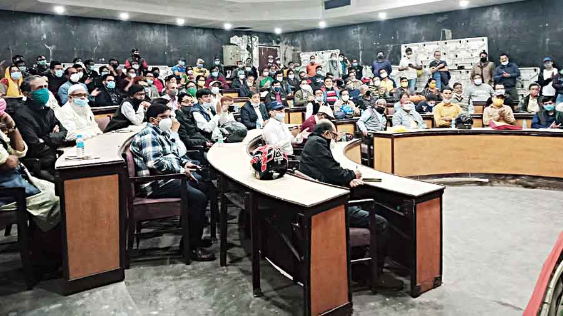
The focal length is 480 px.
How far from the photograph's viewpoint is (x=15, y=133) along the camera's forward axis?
167 inches

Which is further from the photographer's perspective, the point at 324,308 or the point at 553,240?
the point at 553,240

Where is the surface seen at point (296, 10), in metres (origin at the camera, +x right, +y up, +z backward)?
(0.55, 5.57, -18.11)

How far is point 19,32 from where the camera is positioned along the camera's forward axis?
14906mm

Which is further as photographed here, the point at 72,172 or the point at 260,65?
the point at 260,65

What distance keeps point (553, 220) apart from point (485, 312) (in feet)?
10.3

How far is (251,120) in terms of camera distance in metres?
8.80

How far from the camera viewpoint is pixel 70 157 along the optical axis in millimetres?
4125

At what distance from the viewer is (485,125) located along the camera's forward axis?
9.57 m

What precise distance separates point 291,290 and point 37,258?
2.21m

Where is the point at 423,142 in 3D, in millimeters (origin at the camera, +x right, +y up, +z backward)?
(2457, 275, -8297)

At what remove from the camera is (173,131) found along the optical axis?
6383 millimetres

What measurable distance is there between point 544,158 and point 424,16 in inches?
432

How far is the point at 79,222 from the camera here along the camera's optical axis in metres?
3.82

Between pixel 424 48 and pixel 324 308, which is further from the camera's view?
pixel 424 48

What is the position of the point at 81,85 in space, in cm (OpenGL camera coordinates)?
(-261, 95, -628)

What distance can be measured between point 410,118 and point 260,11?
10.3 meters

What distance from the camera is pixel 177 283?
417 cm

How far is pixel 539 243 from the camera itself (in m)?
5.26

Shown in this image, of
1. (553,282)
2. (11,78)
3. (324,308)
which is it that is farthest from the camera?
(11,78)

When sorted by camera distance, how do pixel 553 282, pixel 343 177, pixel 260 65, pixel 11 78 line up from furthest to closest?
pixel 260 65 > pixel 11 78 > pixel 343 177 > pixel 553 282

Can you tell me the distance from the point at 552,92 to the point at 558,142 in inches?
224

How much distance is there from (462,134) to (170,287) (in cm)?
606
